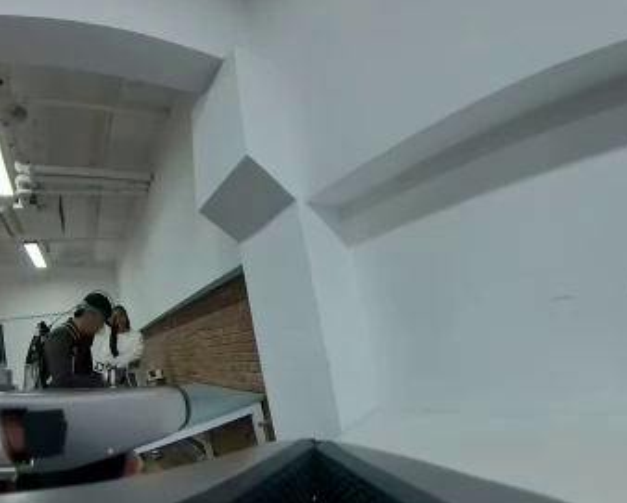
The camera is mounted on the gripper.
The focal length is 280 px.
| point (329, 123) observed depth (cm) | 82 |
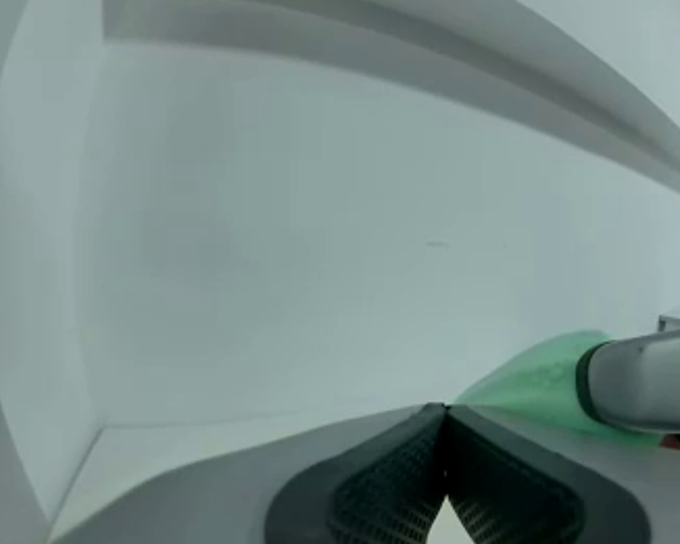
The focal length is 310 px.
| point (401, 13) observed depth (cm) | 48 |
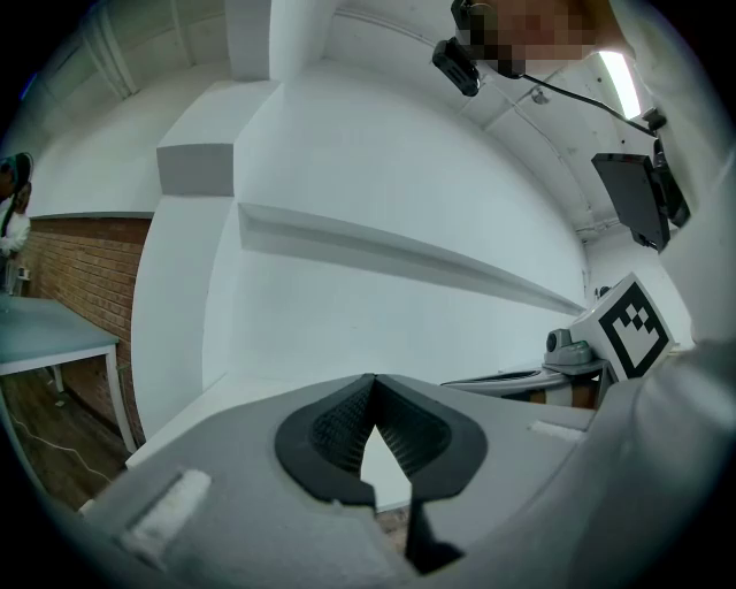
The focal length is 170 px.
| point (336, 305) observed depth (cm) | 79 |
